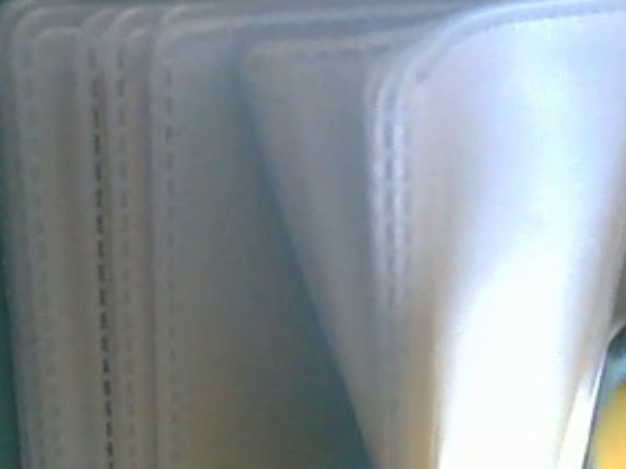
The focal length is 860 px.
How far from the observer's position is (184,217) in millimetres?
69

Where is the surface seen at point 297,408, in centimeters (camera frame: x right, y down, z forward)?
(-0.1, 1.7, 8.4)

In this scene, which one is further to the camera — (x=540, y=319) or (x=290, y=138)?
(x=540, y=319)

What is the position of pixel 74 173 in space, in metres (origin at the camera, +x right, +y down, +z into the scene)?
(-0.018, -0.005, 0.066)

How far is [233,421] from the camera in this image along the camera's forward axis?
81 mm

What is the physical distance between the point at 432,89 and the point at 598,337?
0.190 feet

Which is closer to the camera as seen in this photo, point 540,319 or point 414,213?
point 414,213

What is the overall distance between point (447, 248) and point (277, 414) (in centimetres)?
2.3

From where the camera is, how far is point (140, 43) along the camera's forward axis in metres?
0.062

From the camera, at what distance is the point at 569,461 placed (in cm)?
12.4

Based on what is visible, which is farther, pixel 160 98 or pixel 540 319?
pixel 540 319

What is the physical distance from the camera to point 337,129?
69mm

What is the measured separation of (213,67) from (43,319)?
0.025 metres

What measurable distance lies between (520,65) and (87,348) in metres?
0.046

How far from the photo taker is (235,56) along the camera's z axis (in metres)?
0.067

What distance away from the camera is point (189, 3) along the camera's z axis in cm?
6.5

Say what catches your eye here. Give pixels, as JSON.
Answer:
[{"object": "upright clear sleeve", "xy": [498, 257]}]

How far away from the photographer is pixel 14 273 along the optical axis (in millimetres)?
70
